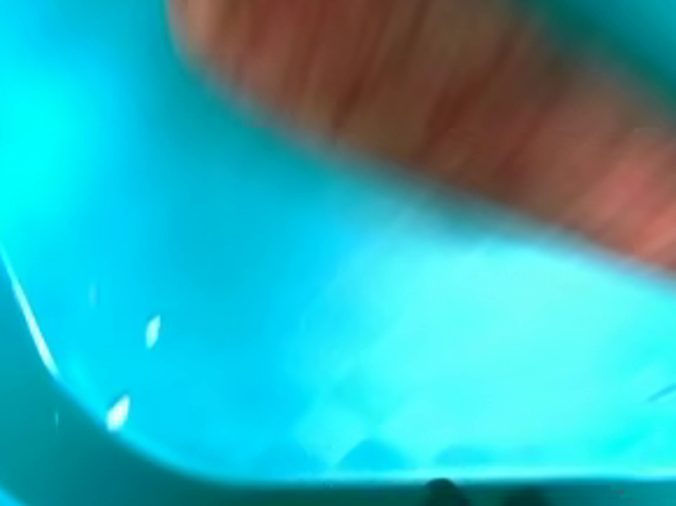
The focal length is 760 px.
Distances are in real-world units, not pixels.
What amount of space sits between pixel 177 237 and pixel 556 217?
6.0 cm

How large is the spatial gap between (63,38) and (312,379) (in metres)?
0.066

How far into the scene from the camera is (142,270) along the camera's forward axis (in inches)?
5.18

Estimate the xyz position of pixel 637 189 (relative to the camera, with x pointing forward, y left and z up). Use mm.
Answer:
(101, -42, 9)

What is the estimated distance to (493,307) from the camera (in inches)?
4.85

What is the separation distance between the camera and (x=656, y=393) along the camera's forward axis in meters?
0.126

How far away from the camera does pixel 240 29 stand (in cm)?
9.7

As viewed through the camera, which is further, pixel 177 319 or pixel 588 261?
pixel 177 319

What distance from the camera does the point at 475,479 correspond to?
14.4 cm

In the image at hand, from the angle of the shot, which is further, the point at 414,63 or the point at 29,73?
the point at 29,73

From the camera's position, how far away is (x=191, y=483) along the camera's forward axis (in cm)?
15.5

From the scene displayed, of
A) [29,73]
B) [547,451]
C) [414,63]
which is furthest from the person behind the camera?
[547,451]

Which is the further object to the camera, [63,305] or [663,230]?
[63,305]

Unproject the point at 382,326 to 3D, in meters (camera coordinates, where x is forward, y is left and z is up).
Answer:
(0.129, -0.008, -0.012)

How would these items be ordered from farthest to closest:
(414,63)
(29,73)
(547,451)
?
(547,451), (29,73), (414,63)

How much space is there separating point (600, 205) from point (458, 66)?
2.9cm

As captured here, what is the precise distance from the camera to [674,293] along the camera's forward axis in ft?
0.378

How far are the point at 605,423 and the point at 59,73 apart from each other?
0.105 meters

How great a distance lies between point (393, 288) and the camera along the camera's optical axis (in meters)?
0.125

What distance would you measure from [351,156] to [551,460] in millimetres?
73

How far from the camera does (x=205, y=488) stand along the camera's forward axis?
15.5 cm

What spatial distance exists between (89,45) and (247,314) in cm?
4.8

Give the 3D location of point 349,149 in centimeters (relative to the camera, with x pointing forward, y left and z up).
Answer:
(10.3, -0.2, 1.4)
